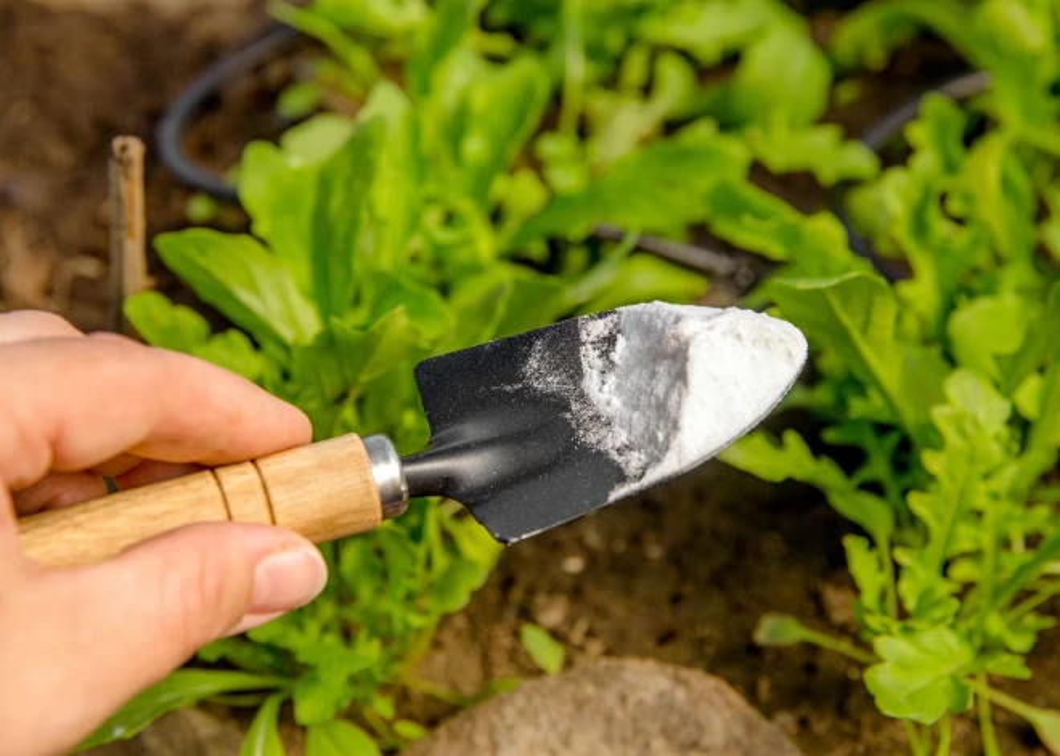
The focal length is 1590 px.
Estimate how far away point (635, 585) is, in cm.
40.9
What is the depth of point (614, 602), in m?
0.405
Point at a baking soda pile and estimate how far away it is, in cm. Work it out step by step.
Pixel: (672, 382)
Endpoints: (534, 389), (803, 357)
Size in the image = √((803 - 534)² + (389 - 357)²) = 271 px
True size ≈ 5.2 cm
Depth = focal length × true size / size in the image = 1590 × 5.2 / 271 = 30.5 cm
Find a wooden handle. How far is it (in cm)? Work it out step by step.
Pixel: (219, 496)
Endpoints: (23, 538), (373, 480)
Size in the image = √((373 - 23)² + (538 - 480)²) = 355 px
True size ≈ 6.5 cm
Depth = focal length × true size / size in the image = 1590 × 6.5 / 355 = 29.1 cm
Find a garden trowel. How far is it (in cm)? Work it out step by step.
Pixel: (489, 438)
Endpoints: (32, 554), (803, 355)
Size in the image = √((803 - 32)² + (554 - 355)²) = 796 px
True size ≈ 15.3 cm
Depth = focal length × true size / size in the image = 1590 × 15.3 / 796 = 30.6 cm
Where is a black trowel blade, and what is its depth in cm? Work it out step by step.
Pixel: (527, 427)
Endpoints: (405, 469), (800, 334)
Size in the image = √((800 - 405)² + (469 - 334)²) = 417 px
True size ≈ 8.3 cm
Depth = focal length × true size / size in the image = 1590 × 8.3 / 417 = 31.6 cm
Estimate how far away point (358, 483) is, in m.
0.294
